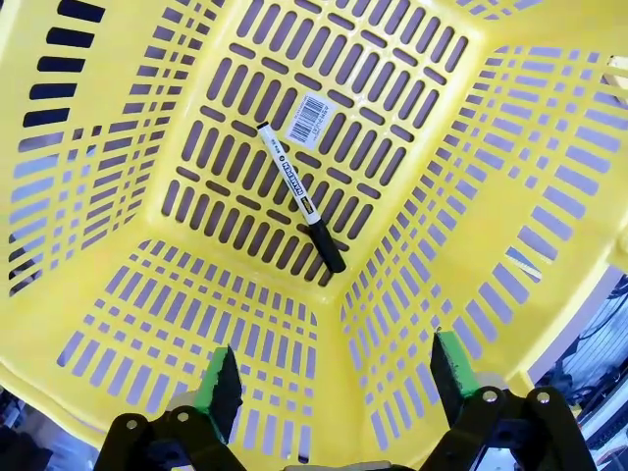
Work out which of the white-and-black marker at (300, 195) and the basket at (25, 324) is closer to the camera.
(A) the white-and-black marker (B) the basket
B
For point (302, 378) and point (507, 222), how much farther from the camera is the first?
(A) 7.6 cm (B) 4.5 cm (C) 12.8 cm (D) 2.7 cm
A
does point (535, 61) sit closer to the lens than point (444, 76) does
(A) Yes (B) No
A
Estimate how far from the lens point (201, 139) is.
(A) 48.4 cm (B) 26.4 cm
B
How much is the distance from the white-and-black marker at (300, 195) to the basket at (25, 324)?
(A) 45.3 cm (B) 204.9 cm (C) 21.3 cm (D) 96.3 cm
C
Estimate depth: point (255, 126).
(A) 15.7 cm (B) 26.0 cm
B
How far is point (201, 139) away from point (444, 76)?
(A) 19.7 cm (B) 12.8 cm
A
